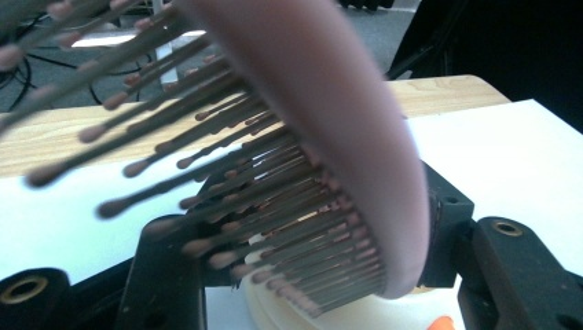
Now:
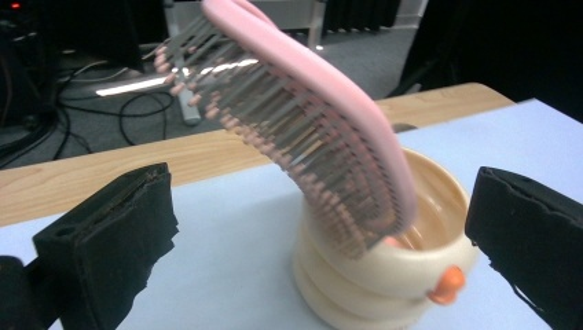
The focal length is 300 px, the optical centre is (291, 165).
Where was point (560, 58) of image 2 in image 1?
[555, 59]
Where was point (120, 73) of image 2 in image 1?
[92, 24]
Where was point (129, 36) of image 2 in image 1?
out of view
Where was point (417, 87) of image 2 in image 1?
[408, 74]
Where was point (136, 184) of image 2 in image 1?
on the gripper
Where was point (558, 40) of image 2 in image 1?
[557, 40]
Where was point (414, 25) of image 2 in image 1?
[412, 9]
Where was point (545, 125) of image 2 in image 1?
[540, 128]
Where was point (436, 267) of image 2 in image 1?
[421, 317]
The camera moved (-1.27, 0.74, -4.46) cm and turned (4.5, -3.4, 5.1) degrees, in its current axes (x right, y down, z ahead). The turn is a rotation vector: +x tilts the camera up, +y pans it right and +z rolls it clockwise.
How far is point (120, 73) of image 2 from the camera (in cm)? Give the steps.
Match in image 1: (92, 24)
Lens distortion: small
With the camera's turn undone = (92, 24) rotated by (-4.5, 3.4, -5.1) degrees = (112, 72)
Shift in x = 112 - 120 = -8 px, too small to triangulate
Estimated depth: about 158.3 cm
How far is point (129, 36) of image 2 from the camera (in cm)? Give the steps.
Match in image 1: out of view, so can't triangulate
Estimated depth: about 129.9 cm
